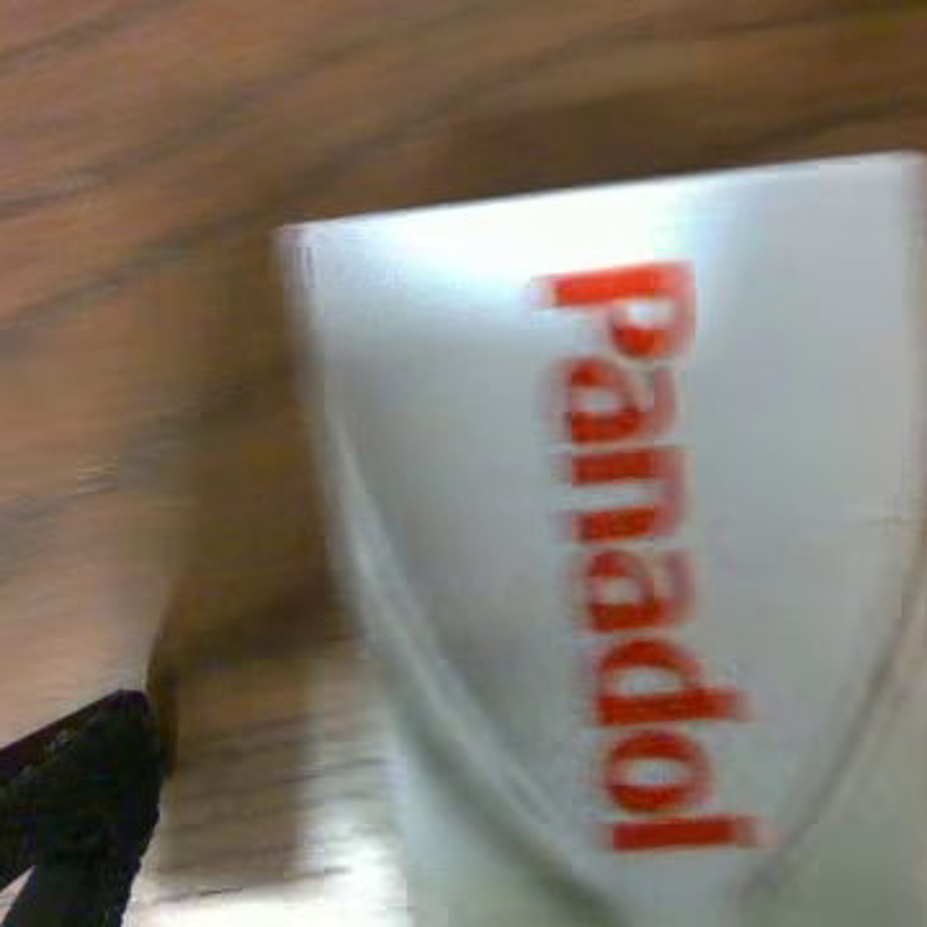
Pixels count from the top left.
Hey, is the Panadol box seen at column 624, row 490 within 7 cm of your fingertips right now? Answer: yep
